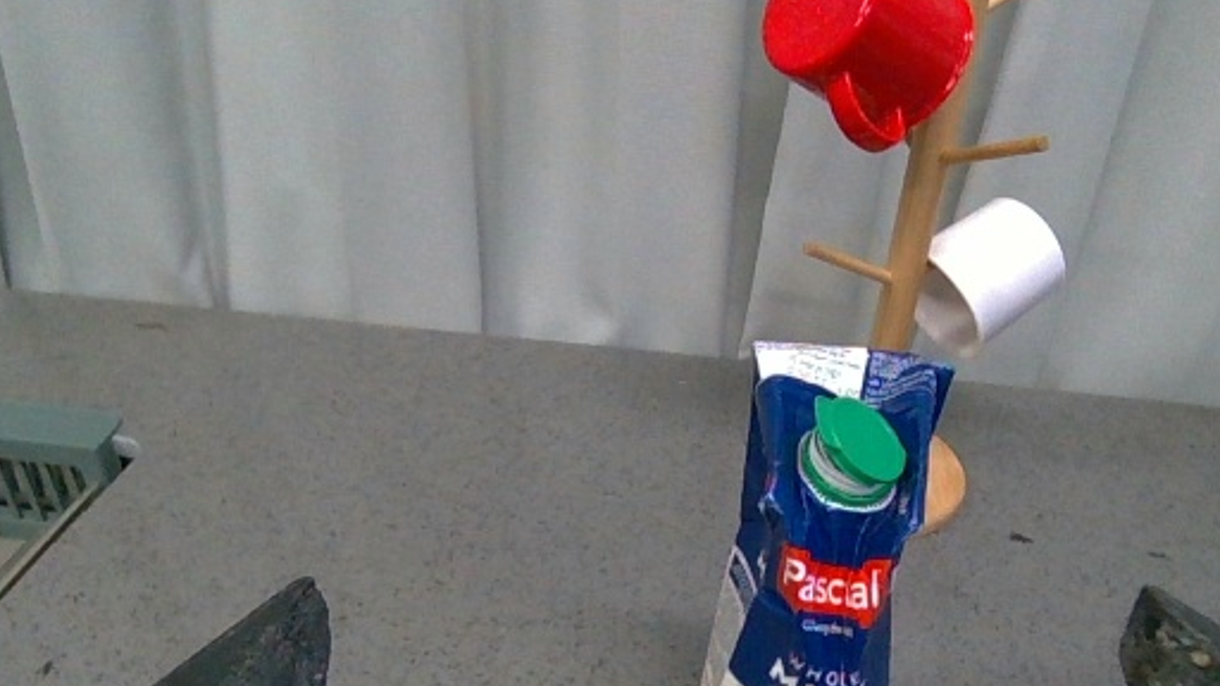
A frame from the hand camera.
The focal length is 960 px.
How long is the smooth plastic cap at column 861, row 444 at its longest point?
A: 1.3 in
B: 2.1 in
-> A
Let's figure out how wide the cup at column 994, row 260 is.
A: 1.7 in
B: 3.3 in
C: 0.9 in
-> B
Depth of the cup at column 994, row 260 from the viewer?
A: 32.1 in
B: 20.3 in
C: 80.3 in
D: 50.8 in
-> B
